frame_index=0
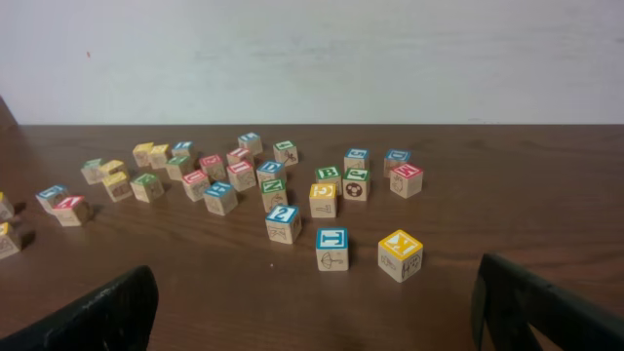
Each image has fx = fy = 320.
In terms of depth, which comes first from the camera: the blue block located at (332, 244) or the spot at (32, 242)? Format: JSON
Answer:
{"value": "blue block located at (332, 244)"}
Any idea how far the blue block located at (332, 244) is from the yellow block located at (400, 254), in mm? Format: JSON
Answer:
{"value_mm": 62}
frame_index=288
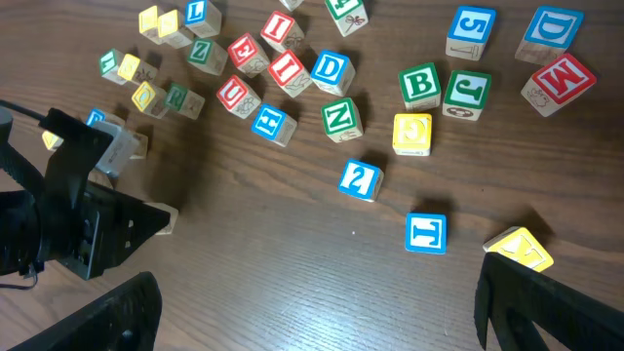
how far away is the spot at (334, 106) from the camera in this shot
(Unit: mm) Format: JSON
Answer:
{"value_mm": 291}
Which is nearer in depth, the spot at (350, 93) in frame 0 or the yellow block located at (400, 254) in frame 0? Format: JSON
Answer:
{"value": "yellow block located at (400, 254) in frame 0"}
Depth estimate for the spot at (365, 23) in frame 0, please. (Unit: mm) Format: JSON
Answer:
{"value_mm": 531}
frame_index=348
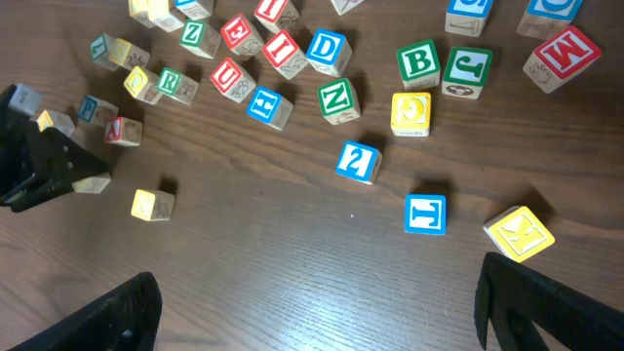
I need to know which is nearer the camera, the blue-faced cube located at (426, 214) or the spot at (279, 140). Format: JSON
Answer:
{"value": "blue-faced cube located at (426, 214)"}
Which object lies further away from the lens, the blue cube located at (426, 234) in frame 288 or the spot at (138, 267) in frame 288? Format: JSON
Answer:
{"value": "spot at (138, 267) in frame 288"}
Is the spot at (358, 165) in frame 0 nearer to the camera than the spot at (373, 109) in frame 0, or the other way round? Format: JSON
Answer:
{"value": "spot at (358, 165) in frame 0"}
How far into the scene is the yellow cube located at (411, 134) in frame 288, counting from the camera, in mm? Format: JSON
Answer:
{"value_mm": 264}
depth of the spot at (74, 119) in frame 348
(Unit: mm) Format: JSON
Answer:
{"value_mm": 454}
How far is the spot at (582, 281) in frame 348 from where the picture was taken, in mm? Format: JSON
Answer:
{"value_mm": 230}
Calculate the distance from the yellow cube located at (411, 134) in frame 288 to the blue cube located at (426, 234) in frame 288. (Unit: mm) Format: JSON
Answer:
{"value_mm": 83}
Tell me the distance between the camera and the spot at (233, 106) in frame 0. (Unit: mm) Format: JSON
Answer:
{"value_mm": 670}
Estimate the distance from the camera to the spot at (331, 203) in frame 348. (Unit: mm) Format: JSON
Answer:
{"value_mm": 304}
